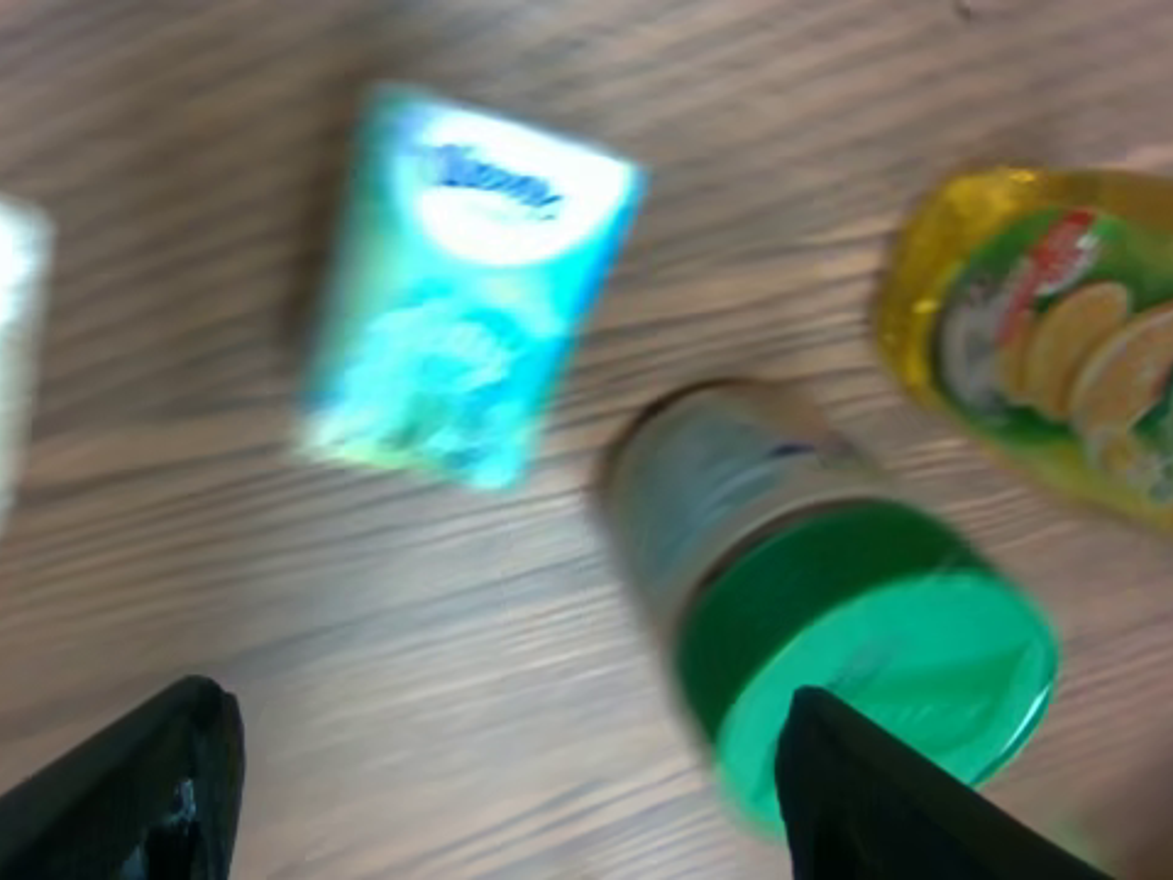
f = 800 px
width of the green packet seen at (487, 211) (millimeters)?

About 48 millimeters.

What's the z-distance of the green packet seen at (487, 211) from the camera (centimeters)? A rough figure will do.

About 14 centimeters.

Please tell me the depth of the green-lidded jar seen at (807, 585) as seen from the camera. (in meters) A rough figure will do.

About 0.13 meters.

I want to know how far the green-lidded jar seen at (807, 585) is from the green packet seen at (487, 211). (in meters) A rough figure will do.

About 0.09 meters.

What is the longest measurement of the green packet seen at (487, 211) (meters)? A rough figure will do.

About 0.07 meters.

